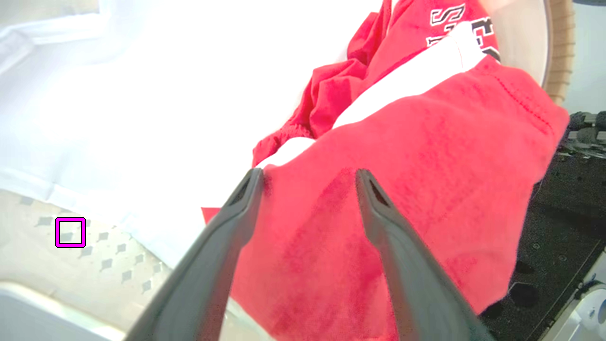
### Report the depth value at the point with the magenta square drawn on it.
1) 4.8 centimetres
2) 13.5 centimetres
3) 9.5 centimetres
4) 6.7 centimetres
2

